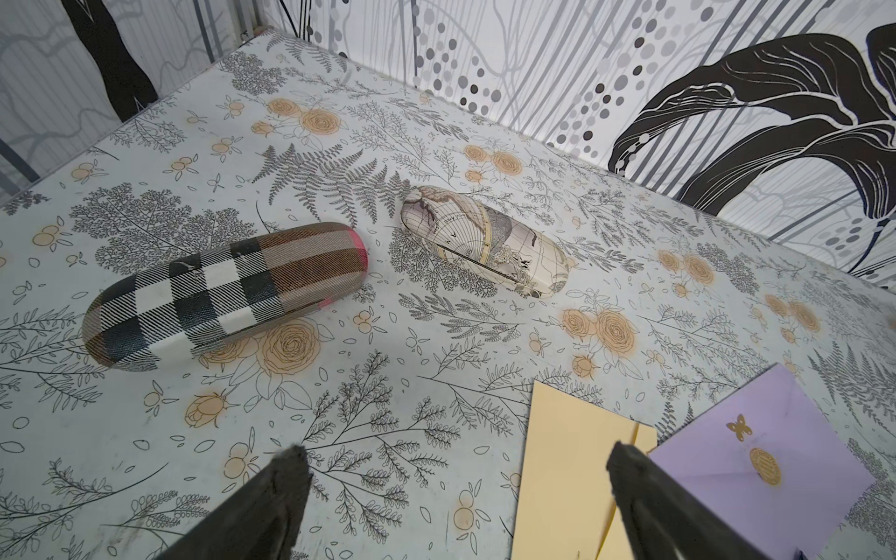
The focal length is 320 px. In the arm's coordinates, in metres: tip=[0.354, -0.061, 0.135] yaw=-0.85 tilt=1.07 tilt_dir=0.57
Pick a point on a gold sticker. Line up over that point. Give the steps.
Gold sticker: at (738, 428)
Going straight down, the gripper lands at: (401, 483)
Offset right in the picture ≈ 0.297 m
Offset up in the picture ≈ 0.041 m
Picture right, in the arm's axes = (cos(yaw), sin(yaw)) = (cos(-0.85), sin(-0.85)) = (0.660, -0.751)
Picture up, in the arm's axes = (-sin(yaw), cos(yaw)) = (0.751, 0.660)
Move = offset right × picture right + offset up × picture up = 0.297 × (0.660, -0.751) + 0.041 × (0.751, 0.660) = (0.227, -0.196) m
New position = tip + move = (0.354, -0.061) + (0.227, -0.196) = (0.581, -0.257) m
Length of the move = √(0.227² + (-0.196)²) = 0.300 m
Lined up before moving (within 0.02 m)? 0.300 ≥ 0.02, so no
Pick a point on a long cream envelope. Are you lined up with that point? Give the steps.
Long cream envelope: at (567, 516)
Going straight down, the gripper lands at: (401, 483)
Offset right in the picture ≈ 0.113 m
Offset up in the picture ≈ -0.017 m
Picture right, in the arm's axes = (cos(yaw), sin(yaw)) = (cos(-0.85), sin(-0.85)) = (0.660, -0.751)
Picture up, in the arm's axes = (-sin(yaw), cos(yaw)) = (0.751, 0.660)
Move = offset right × picture right + offset up × picture up = 0.113 × (0.660, -0.751) + (-0.017) × (0.751, 0.660) = (0.062, -0.096) m
New position = tip + move = (0.354, -0.061) + (0.062, -0.096) = (0.416, -0.157) m
Length of the move = √(0.062² + (-0.096)²) = 0.114 m
Lined up (within 0.02 m)? 0.114 ≥ 0.02, so no
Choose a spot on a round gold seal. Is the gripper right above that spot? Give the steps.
Round gold seal: at (763, 461)
Going straight down, the gripper lands at: (401, 483)
Offset right in the picture ≈ 0.310 m
Offset up in the picture ≈ 0.017 m
Picture right, in the arm's axes = (cos(yaw), sin(yaw)) = (cos(-0.85), sin(-0.85)) = (0.660, -0.751)
Picture up, in the arm's axes = (-sin(yaw), cos(yaw)) = (0.751, 0.660)
Move = offset right × picture right + offset up × picture up = 0.310 × (0.660, -0.751) + 0.017 × (0.751, 0.660) = (0.217, -0.222) m
New position = tip + move = (0.354, -0.061) + (0.217, -0.222) = (0.571, -0.283) m
Length of the move = √(0.217² + (-0.222)²) = 0.310 m
Lined up (within 0.02 m)? 0.310 ≥ 0.02, so no
